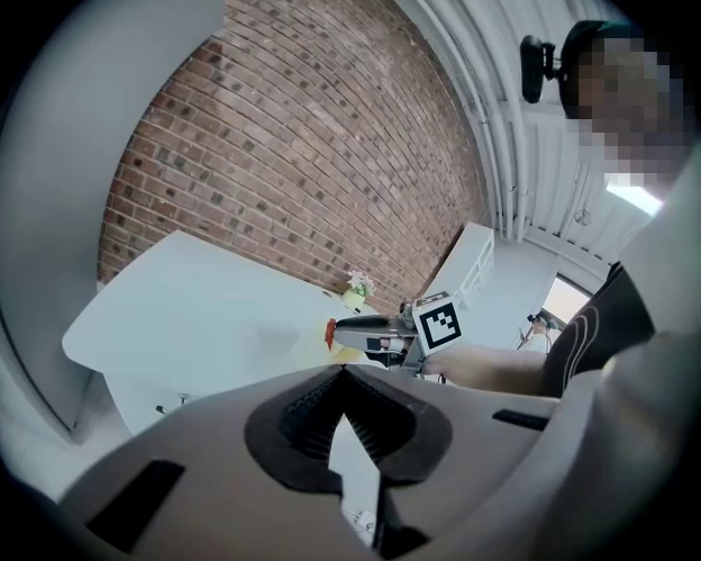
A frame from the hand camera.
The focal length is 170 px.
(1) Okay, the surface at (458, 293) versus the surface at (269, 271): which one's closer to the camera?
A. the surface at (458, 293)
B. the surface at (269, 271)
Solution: B
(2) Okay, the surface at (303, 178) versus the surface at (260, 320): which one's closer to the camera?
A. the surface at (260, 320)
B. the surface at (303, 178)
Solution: A
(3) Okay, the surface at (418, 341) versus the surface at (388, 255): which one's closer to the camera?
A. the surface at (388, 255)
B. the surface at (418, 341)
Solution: B
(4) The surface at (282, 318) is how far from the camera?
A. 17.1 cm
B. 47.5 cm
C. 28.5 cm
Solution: B
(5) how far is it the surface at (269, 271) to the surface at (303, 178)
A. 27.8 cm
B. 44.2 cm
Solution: B
